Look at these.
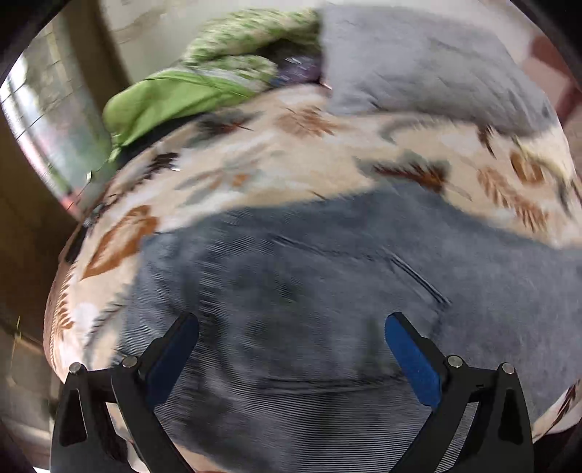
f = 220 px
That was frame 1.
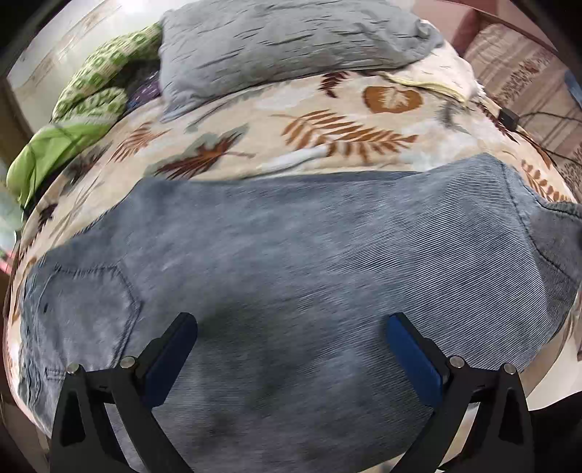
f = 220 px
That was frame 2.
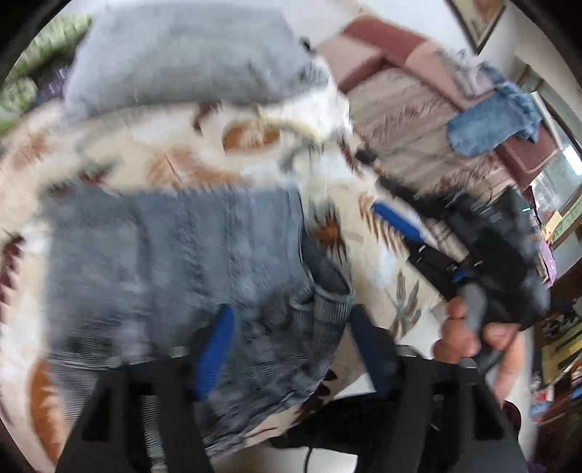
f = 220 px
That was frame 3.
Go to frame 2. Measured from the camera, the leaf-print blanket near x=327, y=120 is 25.5 cm away.
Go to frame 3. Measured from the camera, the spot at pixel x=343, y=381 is 21.2 cm away.
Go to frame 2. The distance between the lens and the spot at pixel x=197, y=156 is 24.4 cm.
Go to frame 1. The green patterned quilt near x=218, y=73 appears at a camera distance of 35.6 cm.
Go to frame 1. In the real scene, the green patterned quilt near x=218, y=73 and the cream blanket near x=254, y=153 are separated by 26.3 cm, point to point.
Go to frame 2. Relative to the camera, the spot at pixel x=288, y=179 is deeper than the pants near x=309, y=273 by 4.8 cm.
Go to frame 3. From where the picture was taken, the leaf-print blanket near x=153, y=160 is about 27.3 cm away.
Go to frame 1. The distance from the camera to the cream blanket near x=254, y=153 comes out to 31.7 cm.
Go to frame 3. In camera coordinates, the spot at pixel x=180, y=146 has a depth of 31.3 cm.
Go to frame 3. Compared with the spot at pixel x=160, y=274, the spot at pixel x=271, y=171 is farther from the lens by 17.5 cm.
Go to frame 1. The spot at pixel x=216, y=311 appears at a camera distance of 13.7 cm.
